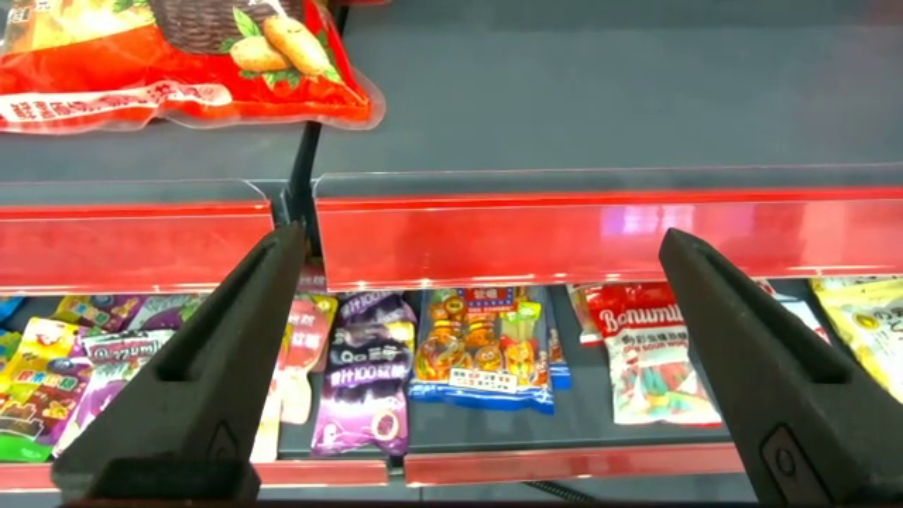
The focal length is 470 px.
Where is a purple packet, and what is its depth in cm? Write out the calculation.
Pixel: (370, 376)
Edges: (360, 446), (366, 324)
Span in the image = √((366 - 360)² + (446 - 324)²) = 122 px
Physical span ≈ 13.2 cm
Distance = focal length · physical span / span in the image = 470 · 13.2 / 122 = 50.9 cm
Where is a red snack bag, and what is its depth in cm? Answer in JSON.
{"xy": [170, 57], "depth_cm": 19.4}
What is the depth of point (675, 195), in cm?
17.6
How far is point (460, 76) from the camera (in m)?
0.223
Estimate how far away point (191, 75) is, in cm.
19.1
